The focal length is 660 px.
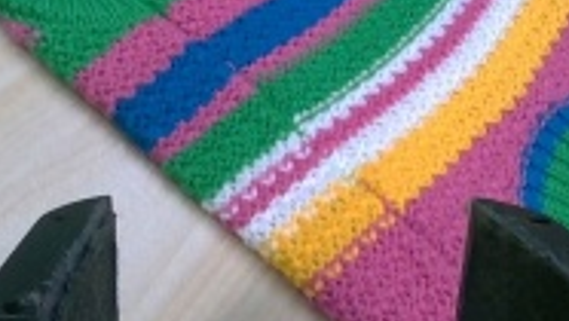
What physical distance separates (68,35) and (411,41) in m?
0.10

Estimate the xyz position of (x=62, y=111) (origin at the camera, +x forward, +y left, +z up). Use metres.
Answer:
(0.164, 0.056, 0.012)

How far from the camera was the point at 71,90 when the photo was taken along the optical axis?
16.8 centimetres

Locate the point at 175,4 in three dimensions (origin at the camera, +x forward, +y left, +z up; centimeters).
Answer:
(18.0, 3.0, 4.2)

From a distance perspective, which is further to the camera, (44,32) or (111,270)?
(44,32)

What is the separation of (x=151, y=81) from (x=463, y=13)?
9.6 cm

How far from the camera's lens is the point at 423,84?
187 millimetres

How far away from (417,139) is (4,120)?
10.5 cm

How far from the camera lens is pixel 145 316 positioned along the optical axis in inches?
5.63

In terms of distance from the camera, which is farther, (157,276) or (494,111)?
(494,111)

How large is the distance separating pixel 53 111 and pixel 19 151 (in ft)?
0.04

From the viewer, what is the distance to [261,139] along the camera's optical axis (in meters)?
0.17

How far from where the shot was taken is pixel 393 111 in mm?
179

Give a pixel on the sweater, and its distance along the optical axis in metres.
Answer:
(442, 96), 0.185 metres

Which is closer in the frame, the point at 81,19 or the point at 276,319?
the point at 276,319

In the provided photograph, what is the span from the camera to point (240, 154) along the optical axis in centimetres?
16.3

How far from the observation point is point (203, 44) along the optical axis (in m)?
0.18

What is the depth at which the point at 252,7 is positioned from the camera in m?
0.19
